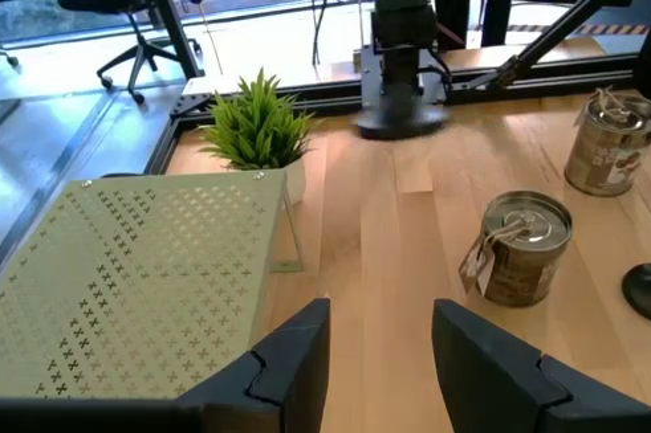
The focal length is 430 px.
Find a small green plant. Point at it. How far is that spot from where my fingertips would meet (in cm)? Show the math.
Where the fingertips would meet: at (380, 317), depth ≈ 11.0 cm
Small green plant: at (259, 133), depth ≈ 46.2 cm
Forward = object depth - fingertip depth = 46.2 - 11.0 = 35.2 cm
Right of the fingertips ≈ -9.8 cm
Down from the fingertips ≈ -13.8 cm
Straight-line distance = √(forward² + right² + down²) = √(35.2² + (-9.8)² + (-13.8)²) = 39.1 cm
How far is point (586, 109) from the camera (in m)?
0.48
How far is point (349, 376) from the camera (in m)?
0.40
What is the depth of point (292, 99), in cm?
72.2
